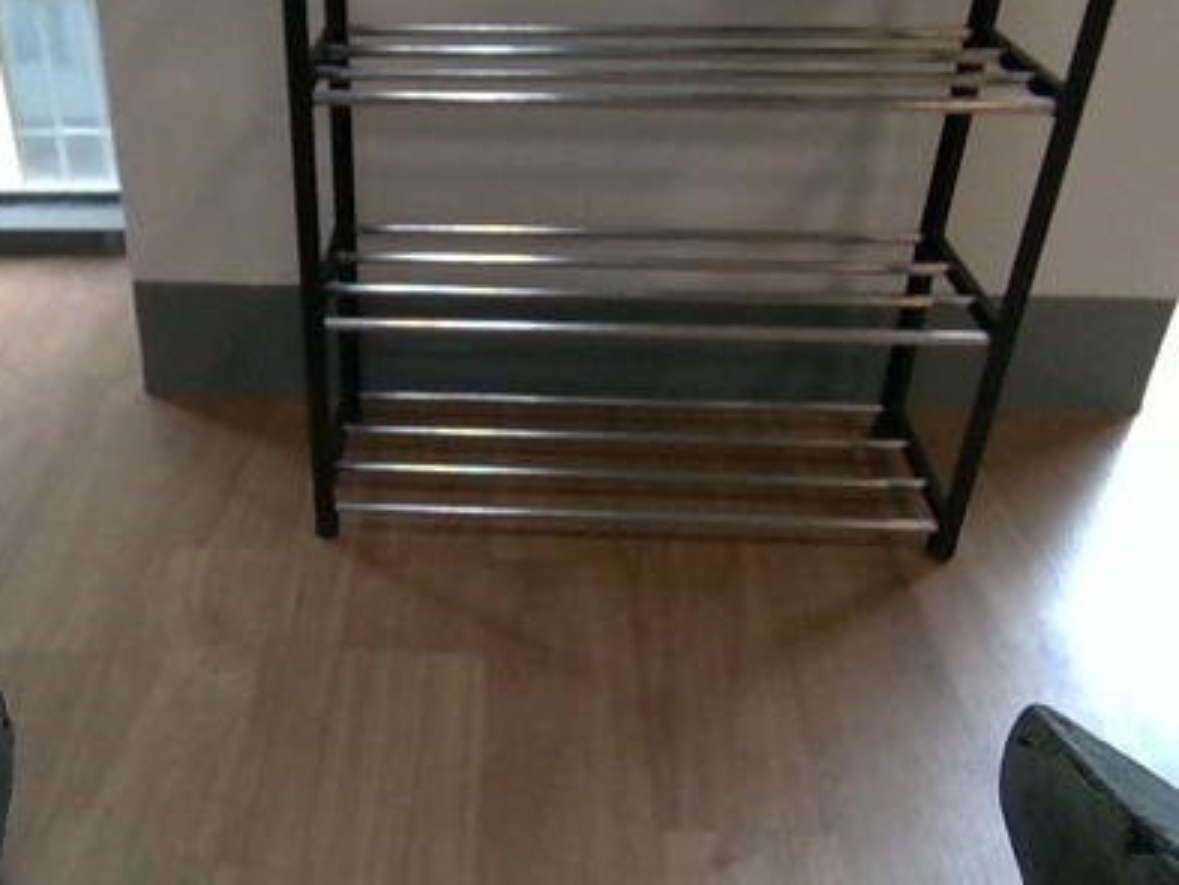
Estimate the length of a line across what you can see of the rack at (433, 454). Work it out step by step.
Physical size ≈ 51.2 cm
Edges: (292, 145), (1072, 145)
Size in the image = 1072 - 292 = 780 px
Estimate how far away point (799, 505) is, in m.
0.997
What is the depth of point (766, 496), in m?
1.010
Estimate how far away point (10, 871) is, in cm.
69.2
